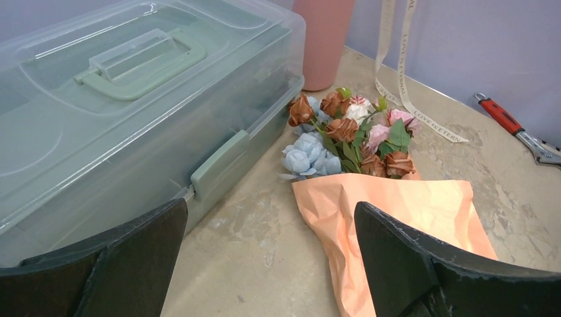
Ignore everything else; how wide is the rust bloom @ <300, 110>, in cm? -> 3.4cm
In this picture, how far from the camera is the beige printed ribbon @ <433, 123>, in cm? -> 60.9cm
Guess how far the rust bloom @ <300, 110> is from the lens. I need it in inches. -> 17.4in
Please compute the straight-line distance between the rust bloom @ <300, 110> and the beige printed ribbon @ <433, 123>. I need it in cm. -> 34.0cm
